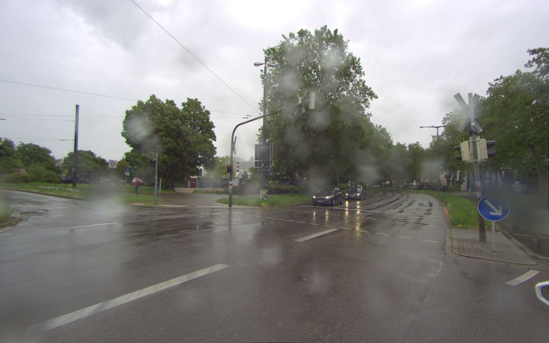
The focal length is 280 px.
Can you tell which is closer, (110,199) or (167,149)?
(110,199)

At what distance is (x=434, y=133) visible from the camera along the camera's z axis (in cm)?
5962

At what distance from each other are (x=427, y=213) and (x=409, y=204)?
1.52 feet

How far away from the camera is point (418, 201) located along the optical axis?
740 cm

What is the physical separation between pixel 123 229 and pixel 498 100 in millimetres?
45986

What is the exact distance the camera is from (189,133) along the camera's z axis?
4138 centimetres

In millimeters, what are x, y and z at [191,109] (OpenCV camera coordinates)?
(-12818, -9218, 42422)

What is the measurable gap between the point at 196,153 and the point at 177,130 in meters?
7.58

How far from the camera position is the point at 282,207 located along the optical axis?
22219 mm

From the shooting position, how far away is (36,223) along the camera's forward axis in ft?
31.0

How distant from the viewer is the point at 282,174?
5455cm

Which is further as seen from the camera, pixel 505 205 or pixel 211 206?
pixel 211 206

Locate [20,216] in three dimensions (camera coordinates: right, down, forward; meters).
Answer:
(-9.91, 1.60, 10.89)

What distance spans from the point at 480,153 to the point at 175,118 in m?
34.7

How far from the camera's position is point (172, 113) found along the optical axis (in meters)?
37.4

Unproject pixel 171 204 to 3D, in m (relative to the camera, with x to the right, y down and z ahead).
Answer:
(-6.72, 1.91, 18.04)

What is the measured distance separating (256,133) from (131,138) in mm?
15752

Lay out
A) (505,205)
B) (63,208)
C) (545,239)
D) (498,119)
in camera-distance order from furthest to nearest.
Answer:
1. (498,119)
2. (63,208)
3. (505,205)
4. (545,239)

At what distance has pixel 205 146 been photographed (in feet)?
121

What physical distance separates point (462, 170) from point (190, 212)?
11258mm

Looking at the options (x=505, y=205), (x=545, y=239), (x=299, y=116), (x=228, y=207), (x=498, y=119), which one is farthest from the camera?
(x=498, y=119)

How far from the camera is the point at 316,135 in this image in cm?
3403
